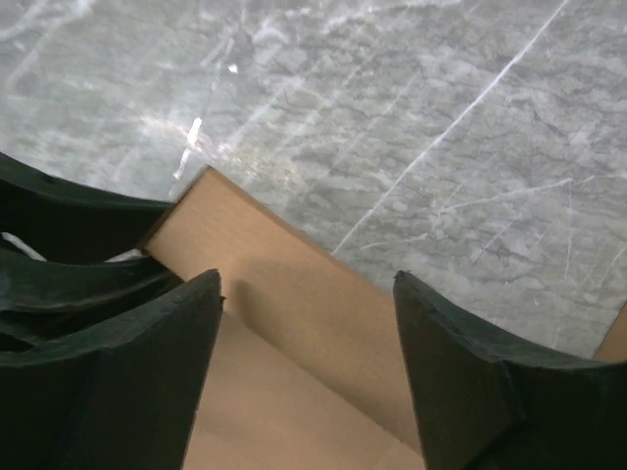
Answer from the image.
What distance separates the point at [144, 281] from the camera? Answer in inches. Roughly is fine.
around 7in
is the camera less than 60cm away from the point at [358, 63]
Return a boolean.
true
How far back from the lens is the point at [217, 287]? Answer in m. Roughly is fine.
around 0.14m
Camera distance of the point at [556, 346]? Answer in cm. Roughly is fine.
around 26cm
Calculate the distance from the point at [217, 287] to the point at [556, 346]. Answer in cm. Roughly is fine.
around 24cm
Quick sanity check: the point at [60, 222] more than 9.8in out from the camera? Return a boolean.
false
